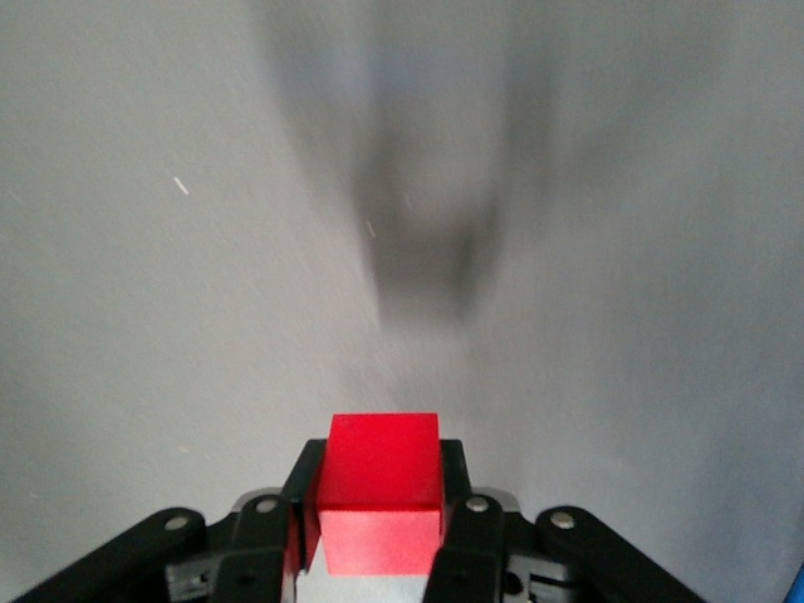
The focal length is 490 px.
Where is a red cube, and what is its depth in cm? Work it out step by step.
Pixel: (381, 489)
Endpoints: (380, 415), (380, 574)
Apparent size = 574 - 415 = 159 px
Real size ≈ 4.5 cm
Depth = focal length * real size / apparent size = 490 * 4.5 / 159 = 13.9 cm
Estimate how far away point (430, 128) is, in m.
0.161
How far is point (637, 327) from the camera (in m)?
0.201
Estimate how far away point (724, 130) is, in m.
0.159
